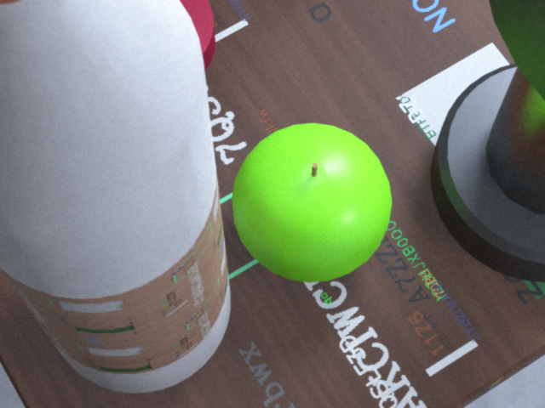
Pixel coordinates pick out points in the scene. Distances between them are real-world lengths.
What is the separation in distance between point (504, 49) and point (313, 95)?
0.344ft

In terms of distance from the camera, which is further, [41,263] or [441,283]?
[441,283]

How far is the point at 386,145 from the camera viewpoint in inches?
22.39

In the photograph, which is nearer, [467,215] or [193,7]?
[467,215]

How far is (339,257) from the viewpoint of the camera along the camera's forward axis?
0.49 m

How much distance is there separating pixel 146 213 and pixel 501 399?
0.98 m

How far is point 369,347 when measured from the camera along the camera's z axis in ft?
1.74

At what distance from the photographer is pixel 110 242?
0.33 meters

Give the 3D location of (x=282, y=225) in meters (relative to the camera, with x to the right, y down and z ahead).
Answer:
(0.004, 0.010, 0.488)

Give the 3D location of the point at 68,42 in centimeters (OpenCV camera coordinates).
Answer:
(-5.0, -4.0, 27.4)

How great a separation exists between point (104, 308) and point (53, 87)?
5.05 inches

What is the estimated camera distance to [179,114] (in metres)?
0.31

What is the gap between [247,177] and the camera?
19.75 inches

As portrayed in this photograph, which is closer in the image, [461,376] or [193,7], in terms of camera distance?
[461,376]

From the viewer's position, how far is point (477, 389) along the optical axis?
1.717 ft

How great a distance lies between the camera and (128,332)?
1.390 feet

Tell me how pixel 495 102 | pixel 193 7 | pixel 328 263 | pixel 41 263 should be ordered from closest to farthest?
1. pixel 41 263
2. pixel 328 263
3. pixel 495 102
4. pixel 193 7

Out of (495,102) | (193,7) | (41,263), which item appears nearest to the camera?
(41,263)

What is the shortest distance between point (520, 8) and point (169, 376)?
22.9 cm

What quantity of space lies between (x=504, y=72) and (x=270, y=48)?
0.12 m

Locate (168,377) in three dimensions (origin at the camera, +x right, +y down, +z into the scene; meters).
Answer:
(-0.047, 0.079, 0.507)

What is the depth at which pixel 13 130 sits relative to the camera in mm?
286

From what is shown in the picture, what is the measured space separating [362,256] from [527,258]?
7.7 cm
